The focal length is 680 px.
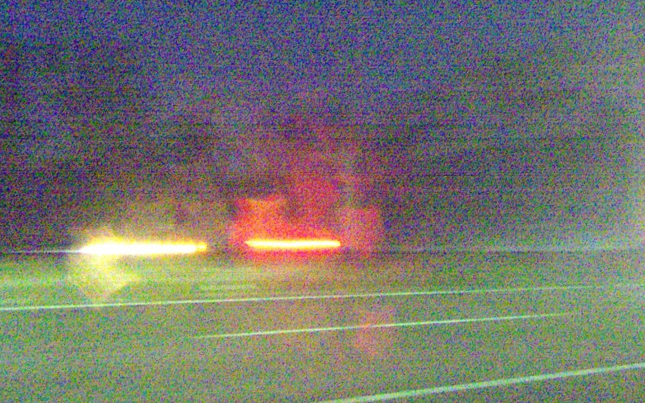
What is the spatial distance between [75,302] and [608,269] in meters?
13.7

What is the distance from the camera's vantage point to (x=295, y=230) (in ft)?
65.9

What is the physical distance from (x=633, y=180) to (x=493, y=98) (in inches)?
350

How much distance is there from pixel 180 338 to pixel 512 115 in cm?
2345

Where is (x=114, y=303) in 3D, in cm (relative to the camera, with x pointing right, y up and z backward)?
(-337, -162, -1168)

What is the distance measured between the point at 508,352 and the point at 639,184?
16075 millimetres

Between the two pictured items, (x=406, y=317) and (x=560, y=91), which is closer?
(x=406, y=317)

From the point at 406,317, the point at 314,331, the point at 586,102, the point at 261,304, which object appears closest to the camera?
the point at 314,331

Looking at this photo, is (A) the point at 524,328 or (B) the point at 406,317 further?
(B) the point at 406,317

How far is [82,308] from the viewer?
11.1m

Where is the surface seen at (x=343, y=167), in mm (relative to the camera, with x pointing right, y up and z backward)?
(1431, 2069, -43300)

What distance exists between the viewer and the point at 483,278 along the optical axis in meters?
16.3

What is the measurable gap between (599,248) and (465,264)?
4.70 m

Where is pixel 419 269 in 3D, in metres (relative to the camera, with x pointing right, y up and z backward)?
(2.33, -1.53, -15.89)

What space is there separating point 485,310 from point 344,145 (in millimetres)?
32665

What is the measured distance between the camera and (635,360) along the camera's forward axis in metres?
7.12

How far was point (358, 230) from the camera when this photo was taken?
2073cm

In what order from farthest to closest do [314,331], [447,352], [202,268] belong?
[202,268] → [314,331] → [447,352]

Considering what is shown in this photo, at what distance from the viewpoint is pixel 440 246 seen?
19.7 meters

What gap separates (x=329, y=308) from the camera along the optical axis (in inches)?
445

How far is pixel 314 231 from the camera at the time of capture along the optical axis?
2013 centimetres

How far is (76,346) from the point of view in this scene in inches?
319
